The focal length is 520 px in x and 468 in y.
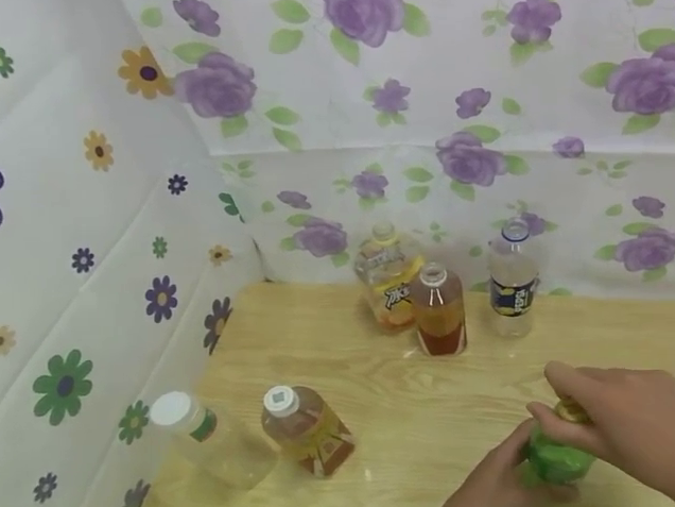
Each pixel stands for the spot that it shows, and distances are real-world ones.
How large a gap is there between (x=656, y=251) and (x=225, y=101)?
563 mm

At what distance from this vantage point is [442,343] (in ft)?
2.224

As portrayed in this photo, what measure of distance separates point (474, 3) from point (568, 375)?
37.2cm

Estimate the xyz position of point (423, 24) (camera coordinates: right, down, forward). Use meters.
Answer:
(0.082, -0.242, 0.499)

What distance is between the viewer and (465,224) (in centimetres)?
67.7

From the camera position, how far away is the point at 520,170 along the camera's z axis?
1.945 feet

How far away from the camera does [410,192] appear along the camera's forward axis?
2.177 feet

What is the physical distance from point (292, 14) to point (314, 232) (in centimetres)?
32.0

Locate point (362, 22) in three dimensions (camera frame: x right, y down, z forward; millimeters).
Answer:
(26, -244, 511)

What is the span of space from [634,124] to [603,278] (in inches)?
10.48

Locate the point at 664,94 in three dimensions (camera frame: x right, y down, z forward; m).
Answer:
(0.319, -0.176, 0.467)

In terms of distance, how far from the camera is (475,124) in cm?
56.4

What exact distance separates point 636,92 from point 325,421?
490 mm

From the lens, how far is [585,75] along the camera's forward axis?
0.481 m

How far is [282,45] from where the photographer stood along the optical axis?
21.75 inches

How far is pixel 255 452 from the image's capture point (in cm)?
67.7

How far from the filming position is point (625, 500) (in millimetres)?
472

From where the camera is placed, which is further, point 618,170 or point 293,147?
point 293,147

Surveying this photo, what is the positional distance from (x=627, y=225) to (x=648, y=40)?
0.259 m
